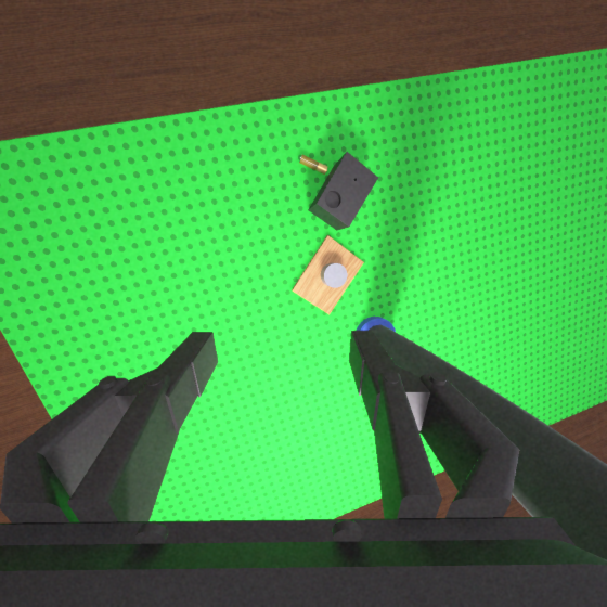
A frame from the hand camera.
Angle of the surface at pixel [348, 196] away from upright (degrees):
90
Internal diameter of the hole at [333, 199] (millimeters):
27
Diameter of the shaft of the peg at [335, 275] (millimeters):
46
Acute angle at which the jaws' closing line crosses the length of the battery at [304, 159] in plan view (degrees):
20
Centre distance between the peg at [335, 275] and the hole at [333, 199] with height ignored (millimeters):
128
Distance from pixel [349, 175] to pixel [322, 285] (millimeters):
196
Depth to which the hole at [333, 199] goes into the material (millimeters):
9
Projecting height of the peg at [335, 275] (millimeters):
25
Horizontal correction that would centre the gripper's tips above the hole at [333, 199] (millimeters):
179
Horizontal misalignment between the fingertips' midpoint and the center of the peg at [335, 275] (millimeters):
140
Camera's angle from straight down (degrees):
16
